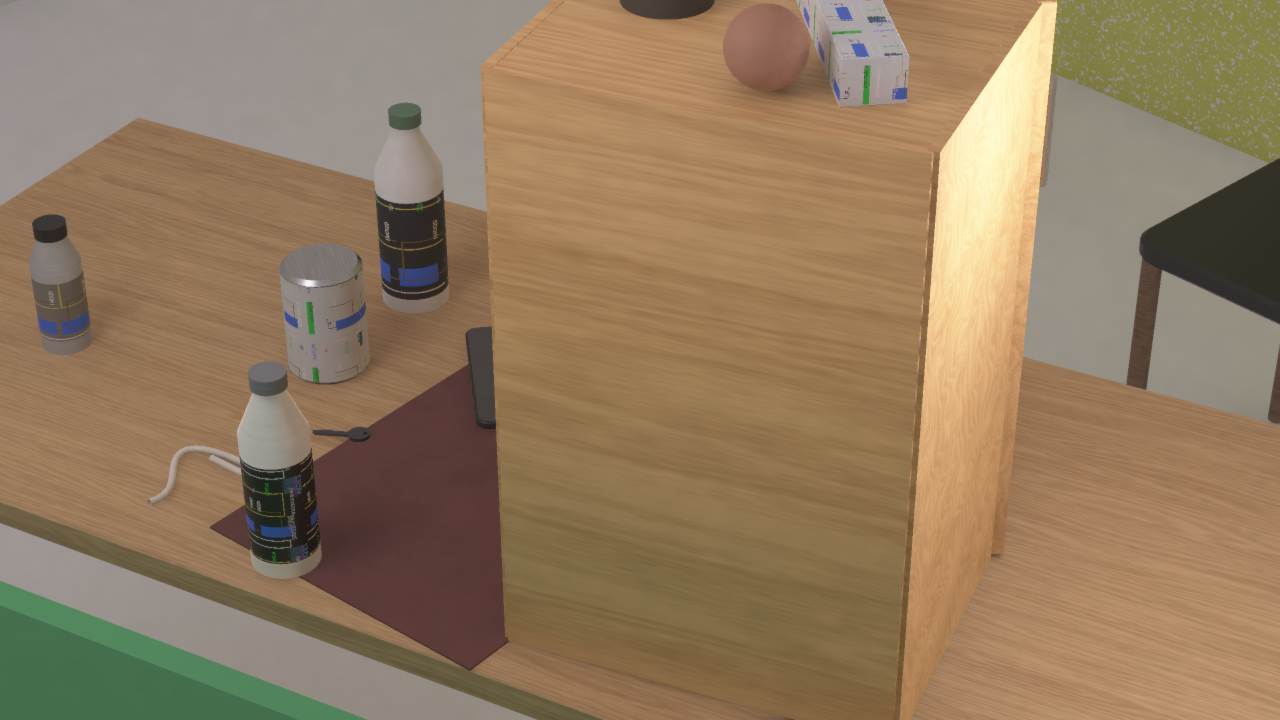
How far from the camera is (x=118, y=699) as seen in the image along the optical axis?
5.098 feet

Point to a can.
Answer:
(324, 313)

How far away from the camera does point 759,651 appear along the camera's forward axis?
1784 millimetres

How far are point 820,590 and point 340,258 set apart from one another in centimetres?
64.3

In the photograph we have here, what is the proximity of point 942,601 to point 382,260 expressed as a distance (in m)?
0.715

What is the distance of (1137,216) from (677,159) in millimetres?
2719

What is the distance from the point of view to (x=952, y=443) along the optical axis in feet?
5.691

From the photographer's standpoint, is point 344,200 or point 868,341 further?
point 344,200

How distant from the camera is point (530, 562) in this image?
183.1 centimetres

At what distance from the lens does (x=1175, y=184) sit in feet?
14.020

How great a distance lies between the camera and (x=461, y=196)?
4246 mm

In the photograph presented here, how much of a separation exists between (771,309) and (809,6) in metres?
0.212

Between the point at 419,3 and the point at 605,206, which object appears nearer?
the point at 605,206

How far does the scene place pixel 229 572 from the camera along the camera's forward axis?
6.433 feet

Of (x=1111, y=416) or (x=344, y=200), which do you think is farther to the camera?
(x=344, y=200)

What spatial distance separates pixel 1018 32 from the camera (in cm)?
166.2

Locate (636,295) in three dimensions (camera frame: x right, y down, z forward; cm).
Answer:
(-0.2, -4.4, 166.2)

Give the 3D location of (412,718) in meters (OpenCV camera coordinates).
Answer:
(-0.291, 0.458, 3.088)
